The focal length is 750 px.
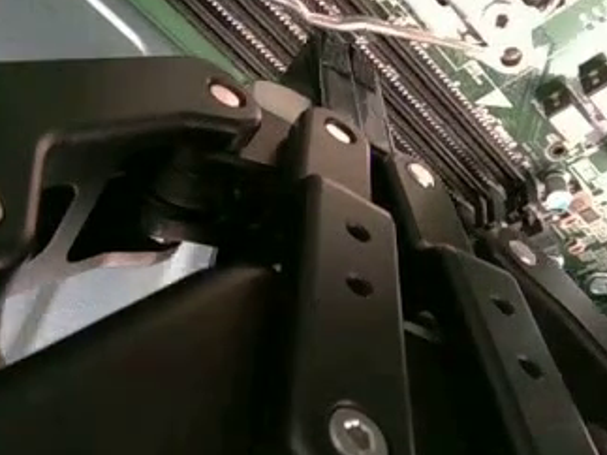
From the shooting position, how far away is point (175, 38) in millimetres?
190

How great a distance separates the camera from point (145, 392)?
7.0 cm

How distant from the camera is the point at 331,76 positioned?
15.0 centimetres

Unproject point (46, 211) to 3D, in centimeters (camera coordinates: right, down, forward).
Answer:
(-3.3, -0.2, 9.5)

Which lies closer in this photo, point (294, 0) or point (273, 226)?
point (273, 226)

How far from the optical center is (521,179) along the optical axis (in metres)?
0.204

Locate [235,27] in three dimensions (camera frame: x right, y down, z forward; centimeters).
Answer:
(-1.7, -5.0, 18.4)

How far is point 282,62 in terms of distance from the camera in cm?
19.0

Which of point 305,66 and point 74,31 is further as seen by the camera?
point 74,31

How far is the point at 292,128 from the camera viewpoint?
12.5 cm

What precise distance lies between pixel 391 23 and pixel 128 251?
9.9cm

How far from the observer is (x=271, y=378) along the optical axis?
2.98 inches

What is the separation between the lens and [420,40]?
0.182 m

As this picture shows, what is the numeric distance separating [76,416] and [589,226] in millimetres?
186

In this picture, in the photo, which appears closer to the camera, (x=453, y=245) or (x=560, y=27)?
(x=453, y=245)
